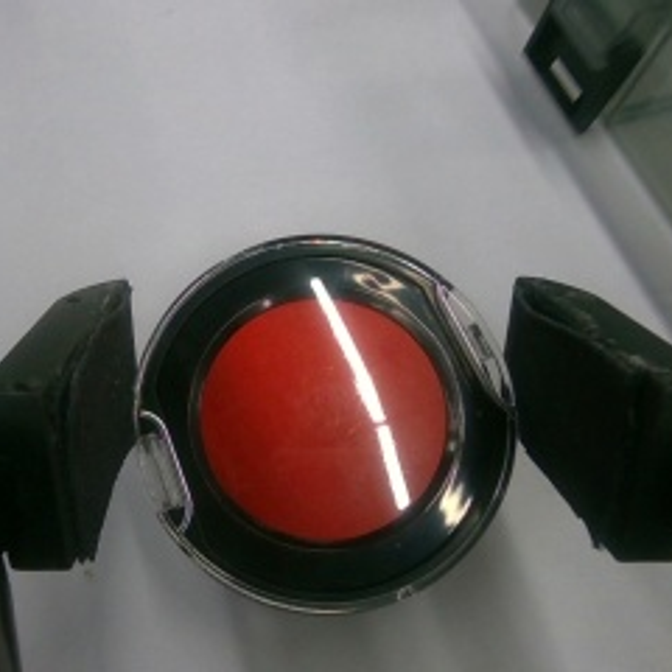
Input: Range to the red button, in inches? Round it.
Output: 3
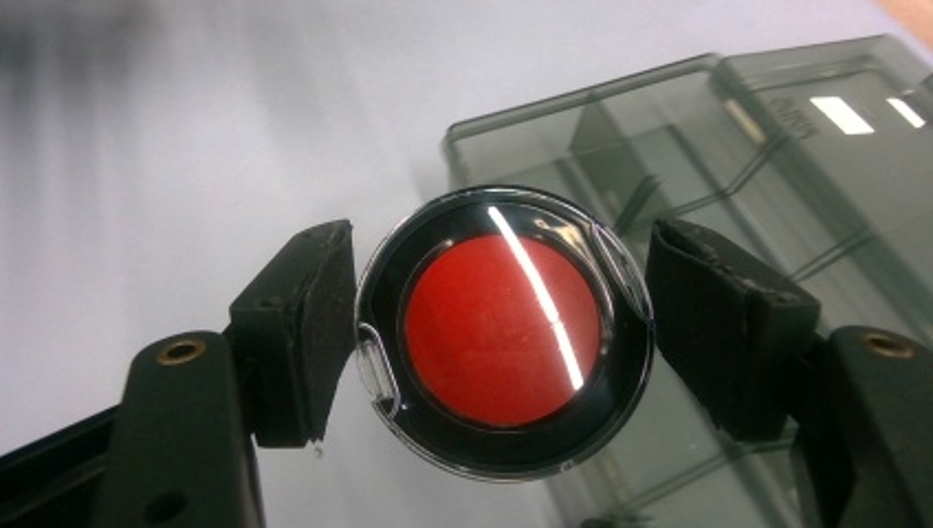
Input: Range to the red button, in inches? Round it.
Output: 3
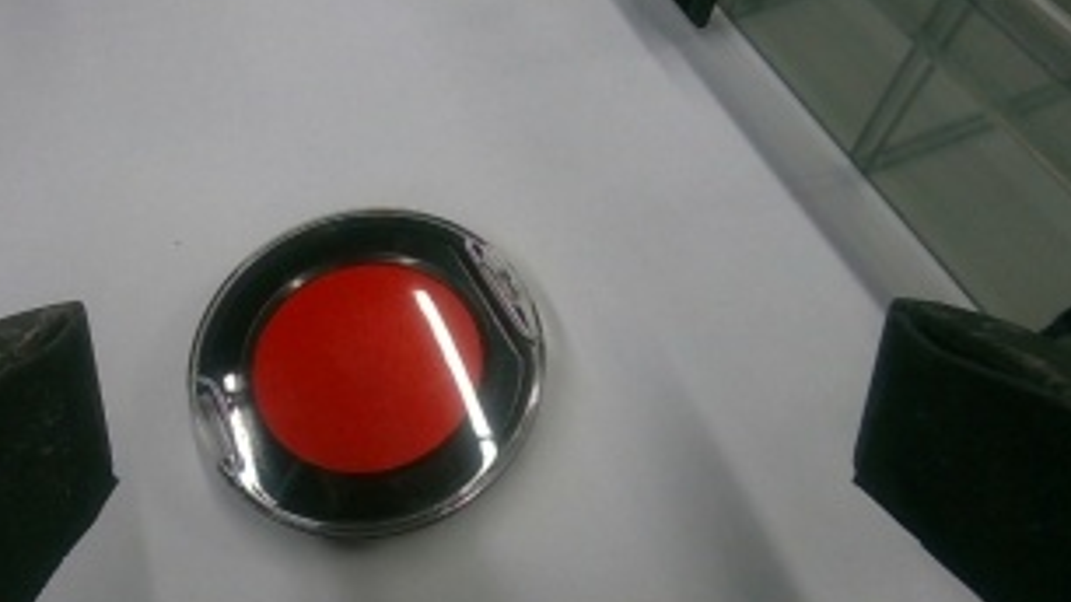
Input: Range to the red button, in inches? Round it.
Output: 5
